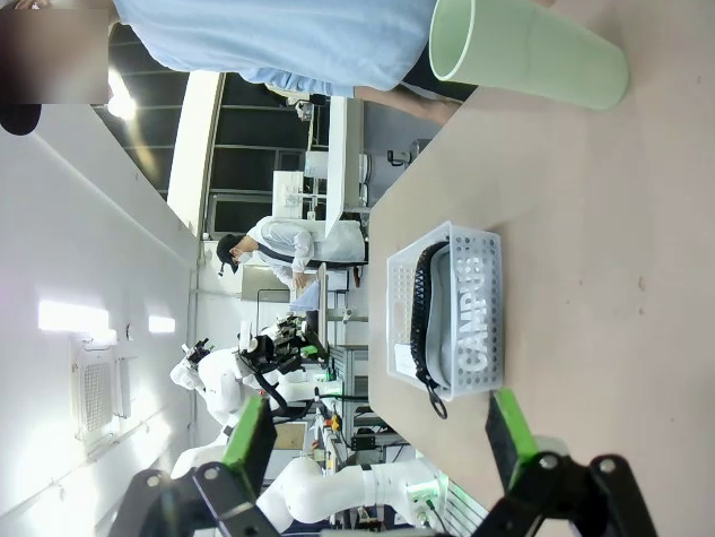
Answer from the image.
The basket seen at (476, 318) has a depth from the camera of four hundred seventy-four millimetres.
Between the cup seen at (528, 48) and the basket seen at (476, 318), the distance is three hundred twenty millimetres.
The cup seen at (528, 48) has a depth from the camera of two hundred thirty-nine millimetres.
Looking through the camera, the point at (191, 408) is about five thousand one hundred forty-one millimetres away.
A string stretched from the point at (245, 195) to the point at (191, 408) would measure three thousand two hundred six millimetres.
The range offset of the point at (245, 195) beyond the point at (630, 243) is five thousand five hundred seventy-one millimetres.
